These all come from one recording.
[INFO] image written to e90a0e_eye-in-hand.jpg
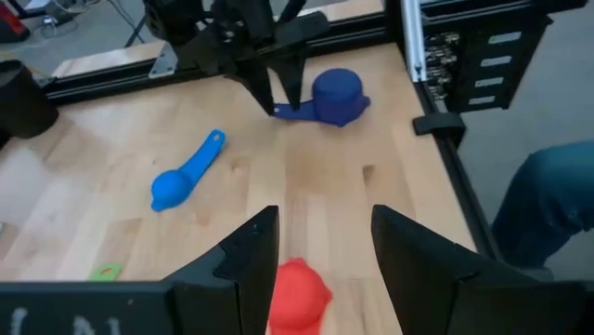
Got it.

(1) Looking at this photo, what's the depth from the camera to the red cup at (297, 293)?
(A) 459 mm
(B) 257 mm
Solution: (B) 257 mm
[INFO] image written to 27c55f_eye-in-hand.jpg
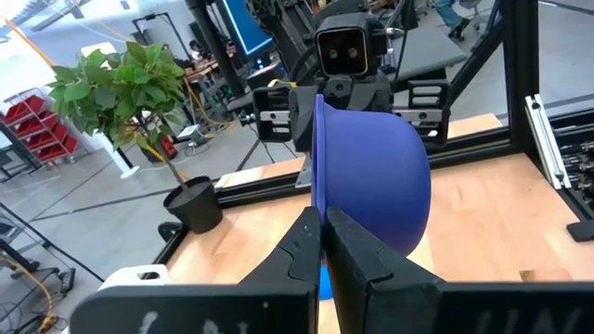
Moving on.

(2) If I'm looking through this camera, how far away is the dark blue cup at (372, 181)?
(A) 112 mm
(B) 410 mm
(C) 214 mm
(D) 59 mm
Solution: (A) 112 mm
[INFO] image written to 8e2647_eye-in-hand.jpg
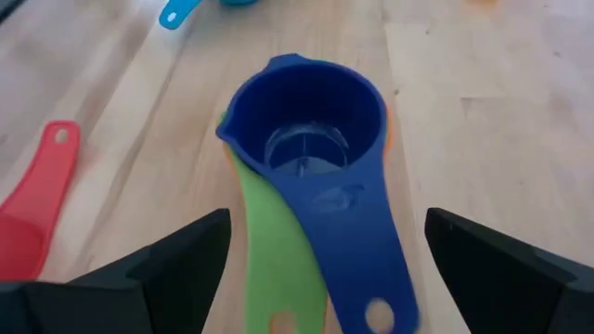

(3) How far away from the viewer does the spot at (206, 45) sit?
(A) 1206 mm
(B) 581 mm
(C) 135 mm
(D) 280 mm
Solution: (D) 280 mm
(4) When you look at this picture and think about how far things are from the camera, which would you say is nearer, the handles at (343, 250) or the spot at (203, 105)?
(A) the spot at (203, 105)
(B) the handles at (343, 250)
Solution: (B) the handles at (343, 250)
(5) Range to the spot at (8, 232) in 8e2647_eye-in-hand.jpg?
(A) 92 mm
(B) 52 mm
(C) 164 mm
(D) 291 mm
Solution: (C) 164 mm
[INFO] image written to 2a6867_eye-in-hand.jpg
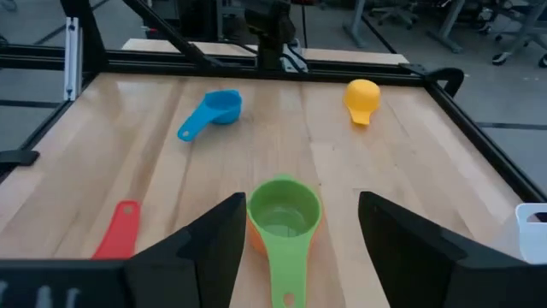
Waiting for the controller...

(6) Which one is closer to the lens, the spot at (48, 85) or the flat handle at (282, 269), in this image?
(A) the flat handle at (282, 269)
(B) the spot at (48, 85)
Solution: (A) the flat handle at (282, 269)
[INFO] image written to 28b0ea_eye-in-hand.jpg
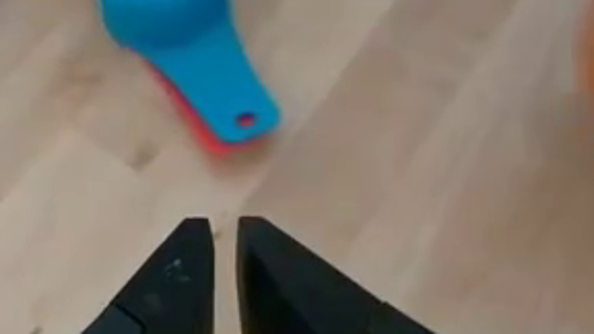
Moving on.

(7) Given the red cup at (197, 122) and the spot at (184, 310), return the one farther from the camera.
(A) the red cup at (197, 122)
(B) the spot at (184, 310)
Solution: (A) the red cup at (197, 122)
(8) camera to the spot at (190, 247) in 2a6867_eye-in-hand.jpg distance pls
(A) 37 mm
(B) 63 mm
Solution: (B) 63 mm
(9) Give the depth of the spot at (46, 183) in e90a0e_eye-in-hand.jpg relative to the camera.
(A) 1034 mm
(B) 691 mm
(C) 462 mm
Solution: (C) 462 mm
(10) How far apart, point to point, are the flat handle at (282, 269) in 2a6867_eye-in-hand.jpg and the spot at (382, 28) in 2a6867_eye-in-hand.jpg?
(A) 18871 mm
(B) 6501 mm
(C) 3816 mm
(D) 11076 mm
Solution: (C) 3816 mm
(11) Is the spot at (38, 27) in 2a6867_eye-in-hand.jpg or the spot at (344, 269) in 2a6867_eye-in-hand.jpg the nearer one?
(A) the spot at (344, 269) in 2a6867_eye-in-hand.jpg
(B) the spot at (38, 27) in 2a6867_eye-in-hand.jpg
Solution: (A) the spot at (344, 269) in 2a6867_eye-in-hand.jpg
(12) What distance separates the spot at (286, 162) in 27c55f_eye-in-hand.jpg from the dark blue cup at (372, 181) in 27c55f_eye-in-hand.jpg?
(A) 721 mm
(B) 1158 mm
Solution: (A) 721 mm
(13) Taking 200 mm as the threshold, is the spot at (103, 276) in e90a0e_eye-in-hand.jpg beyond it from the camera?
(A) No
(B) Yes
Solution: (B) Yes
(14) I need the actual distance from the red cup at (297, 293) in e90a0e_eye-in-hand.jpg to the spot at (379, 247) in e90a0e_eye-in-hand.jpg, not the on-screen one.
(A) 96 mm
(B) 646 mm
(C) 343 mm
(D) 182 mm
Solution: (D) 182 mm
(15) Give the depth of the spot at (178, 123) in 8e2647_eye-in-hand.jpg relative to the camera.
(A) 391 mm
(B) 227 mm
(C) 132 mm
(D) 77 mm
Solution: (B) 227 mm
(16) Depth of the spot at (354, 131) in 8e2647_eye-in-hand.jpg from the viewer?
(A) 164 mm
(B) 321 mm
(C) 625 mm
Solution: (A) 164 mm
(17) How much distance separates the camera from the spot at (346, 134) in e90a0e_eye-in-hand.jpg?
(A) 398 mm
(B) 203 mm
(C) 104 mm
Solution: (A) 398 mm
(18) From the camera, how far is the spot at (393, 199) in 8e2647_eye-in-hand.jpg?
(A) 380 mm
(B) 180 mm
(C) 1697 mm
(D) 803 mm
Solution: (B) 180 mm
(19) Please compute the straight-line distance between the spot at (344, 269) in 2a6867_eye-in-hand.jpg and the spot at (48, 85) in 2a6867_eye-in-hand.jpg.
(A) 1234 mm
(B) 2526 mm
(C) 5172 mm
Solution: (B) 2526 mm
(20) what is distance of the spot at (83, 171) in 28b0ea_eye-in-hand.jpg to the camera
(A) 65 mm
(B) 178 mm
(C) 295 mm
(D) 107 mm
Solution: (C) 295 mm
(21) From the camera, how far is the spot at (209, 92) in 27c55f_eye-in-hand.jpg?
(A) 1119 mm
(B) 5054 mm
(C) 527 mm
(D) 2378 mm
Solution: (B) 5054 mm
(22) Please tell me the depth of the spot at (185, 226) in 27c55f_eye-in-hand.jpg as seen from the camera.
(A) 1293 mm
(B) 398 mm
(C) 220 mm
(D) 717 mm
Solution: (D) 717 mm
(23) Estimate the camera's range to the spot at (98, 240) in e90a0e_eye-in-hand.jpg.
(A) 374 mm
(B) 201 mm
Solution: (A) 374 mm
